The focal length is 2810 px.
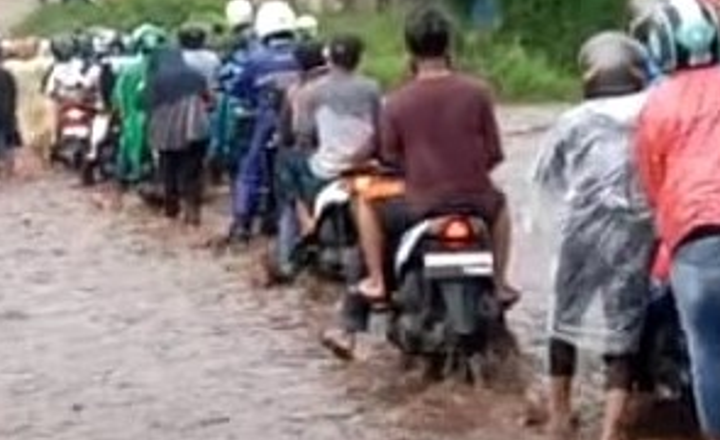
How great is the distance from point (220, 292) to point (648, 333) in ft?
22.9

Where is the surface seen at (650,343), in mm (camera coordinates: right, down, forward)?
(1064, 451, 10332)

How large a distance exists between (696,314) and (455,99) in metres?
2.72

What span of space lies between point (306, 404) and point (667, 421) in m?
2.23

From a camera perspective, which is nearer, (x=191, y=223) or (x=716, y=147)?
(x=716, y=147)

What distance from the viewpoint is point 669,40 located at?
9.40m

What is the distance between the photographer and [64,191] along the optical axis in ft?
86.4

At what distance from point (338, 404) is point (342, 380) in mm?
698

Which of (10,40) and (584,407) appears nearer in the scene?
(584,407)

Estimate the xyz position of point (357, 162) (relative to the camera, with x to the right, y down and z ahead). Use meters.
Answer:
(-0.01, -0.27, 13.45)

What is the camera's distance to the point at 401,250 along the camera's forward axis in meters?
12.2

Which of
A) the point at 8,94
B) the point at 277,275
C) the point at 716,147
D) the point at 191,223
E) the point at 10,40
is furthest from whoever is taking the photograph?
the point at 10,40

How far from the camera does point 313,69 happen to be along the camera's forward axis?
15817mm

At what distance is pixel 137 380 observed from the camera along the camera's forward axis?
13.6 meters

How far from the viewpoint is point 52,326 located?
52.7ft

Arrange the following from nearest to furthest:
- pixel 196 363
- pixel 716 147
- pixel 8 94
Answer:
pixel 716 147 → pixel 196 363 → pixel 8 94

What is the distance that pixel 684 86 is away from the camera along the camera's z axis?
30.6 feet

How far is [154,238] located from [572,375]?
1046 centimetres

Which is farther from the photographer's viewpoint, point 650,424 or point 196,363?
point 196,363

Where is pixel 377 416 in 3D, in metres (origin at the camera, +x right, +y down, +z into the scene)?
(0.07, 0.82, 11.69)

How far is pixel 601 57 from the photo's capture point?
1042cm

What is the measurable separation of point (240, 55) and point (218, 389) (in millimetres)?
6854

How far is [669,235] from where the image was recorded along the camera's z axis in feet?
30.3
